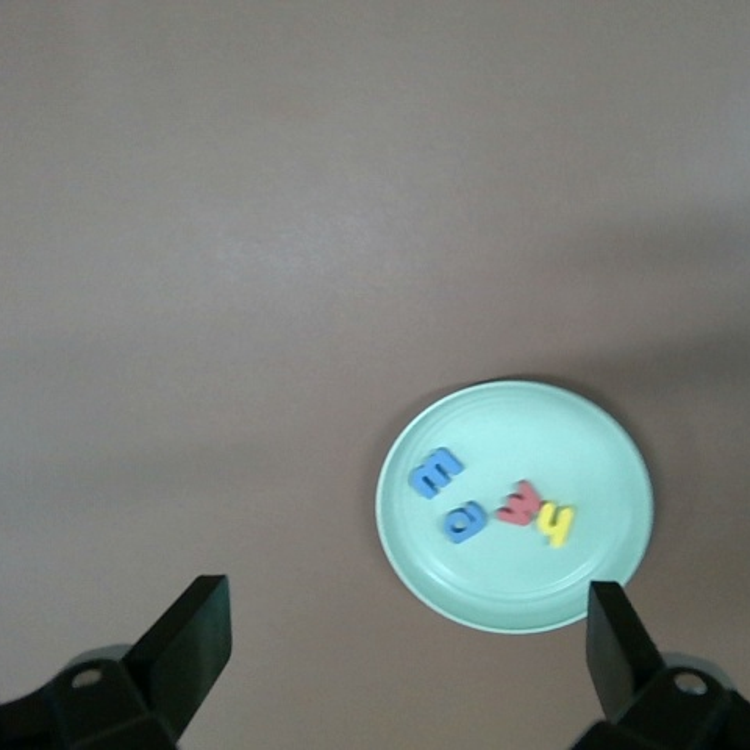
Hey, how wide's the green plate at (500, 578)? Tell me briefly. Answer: 0.200 metres wide.
